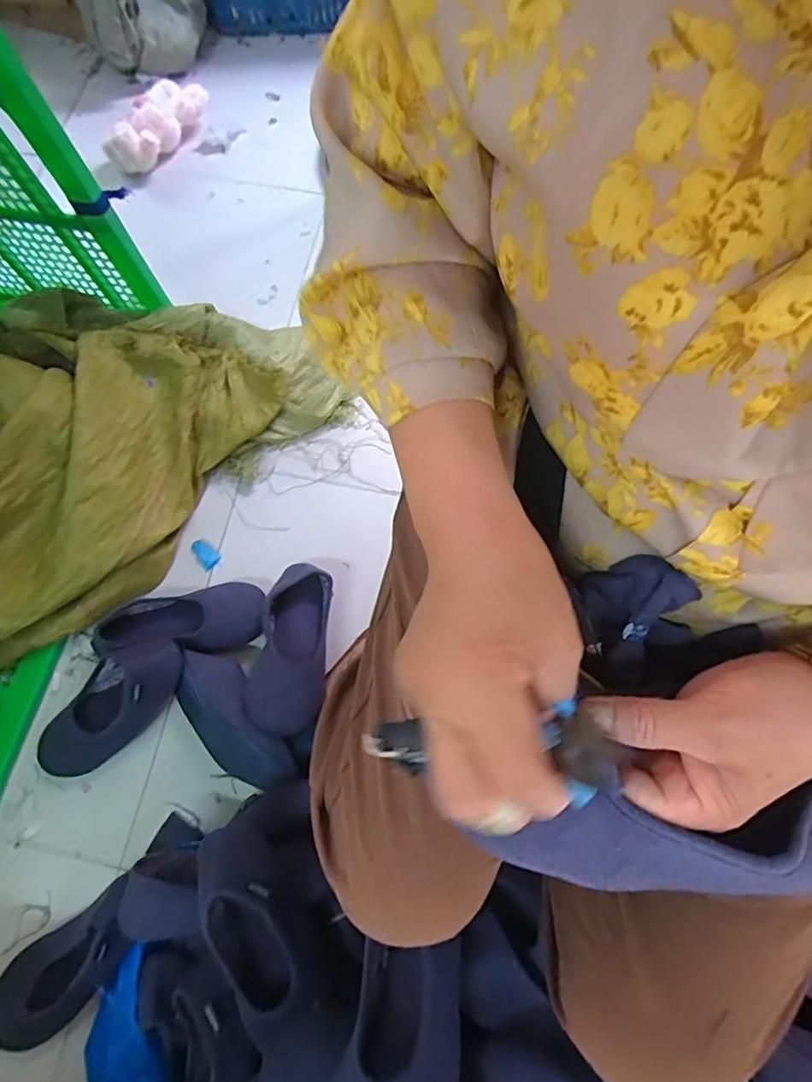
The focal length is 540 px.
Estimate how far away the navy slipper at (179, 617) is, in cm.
79.0
